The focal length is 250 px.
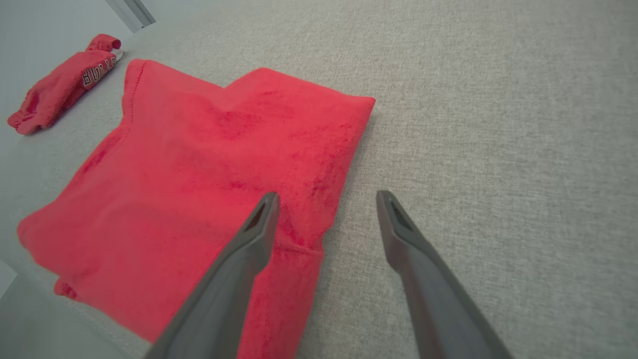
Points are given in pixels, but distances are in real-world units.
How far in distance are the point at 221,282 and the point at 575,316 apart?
0.449 ft

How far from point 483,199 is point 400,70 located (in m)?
0.108

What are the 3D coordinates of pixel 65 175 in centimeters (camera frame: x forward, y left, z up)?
(26.1, 27.7, 0.3)

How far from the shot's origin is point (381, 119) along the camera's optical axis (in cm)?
16.2

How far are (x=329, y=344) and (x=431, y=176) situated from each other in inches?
3.98

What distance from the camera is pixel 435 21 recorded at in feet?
0.657

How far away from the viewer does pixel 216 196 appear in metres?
0.136

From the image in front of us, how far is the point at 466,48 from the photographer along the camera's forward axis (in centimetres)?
17.4

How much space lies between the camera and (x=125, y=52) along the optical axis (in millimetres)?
406

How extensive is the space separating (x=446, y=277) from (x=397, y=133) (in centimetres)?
10.3

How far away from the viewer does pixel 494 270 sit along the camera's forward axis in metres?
0.109

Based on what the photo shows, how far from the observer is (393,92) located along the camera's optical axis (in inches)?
6.73

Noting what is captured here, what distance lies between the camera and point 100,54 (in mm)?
353

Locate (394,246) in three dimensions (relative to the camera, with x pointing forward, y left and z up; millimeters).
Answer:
(85, -26, -23)

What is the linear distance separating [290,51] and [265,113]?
0.399 feet

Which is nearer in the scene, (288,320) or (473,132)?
(288,320)

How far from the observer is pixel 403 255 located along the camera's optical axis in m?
0.080

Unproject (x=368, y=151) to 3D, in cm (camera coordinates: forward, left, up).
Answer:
(15.3, -3.1, 1.6)

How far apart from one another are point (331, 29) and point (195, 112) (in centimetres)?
15.9

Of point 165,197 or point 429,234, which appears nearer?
point 429,234

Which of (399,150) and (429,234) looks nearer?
(429,234)
